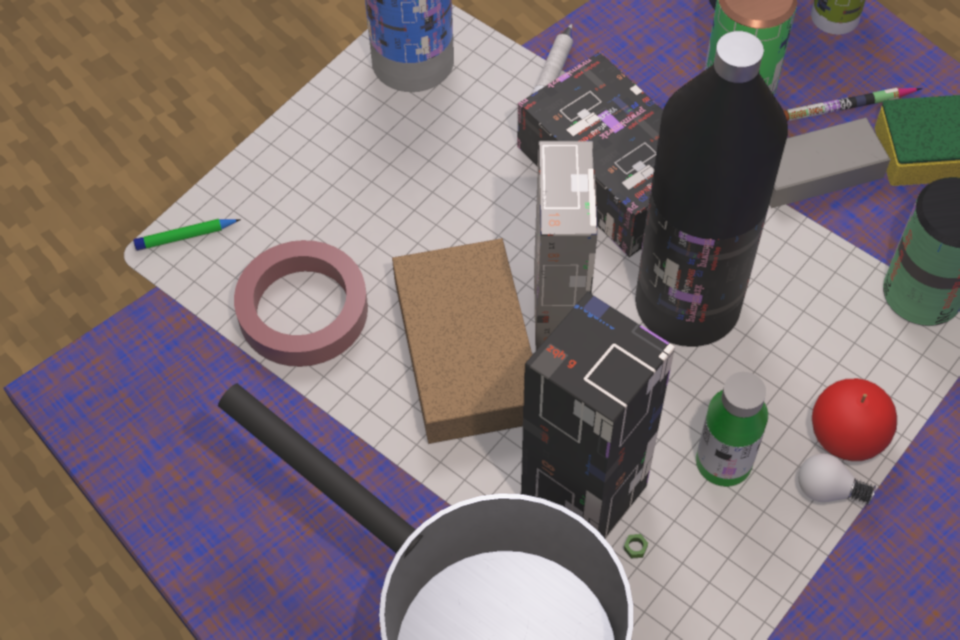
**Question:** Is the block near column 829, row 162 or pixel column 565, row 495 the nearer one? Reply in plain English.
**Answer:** It looks like pixel column 565, row 495 is nearer.

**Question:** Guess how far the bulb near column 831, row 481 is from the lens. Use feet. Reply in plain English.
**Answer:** Roughly 3.7 feet from the viewpoint.

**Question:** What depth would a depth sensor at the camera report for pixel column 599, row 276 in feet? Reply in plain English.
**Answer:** About 4.1 feet from the camera.

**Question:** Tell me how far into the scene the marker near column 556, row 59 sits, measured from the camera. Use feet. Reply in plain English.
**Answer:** Somewhere near 4.4 feet.

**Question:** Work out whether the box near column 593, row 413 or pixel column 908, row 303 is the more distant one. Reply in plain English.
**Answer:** Pixel column 908, row 303, I'd say.

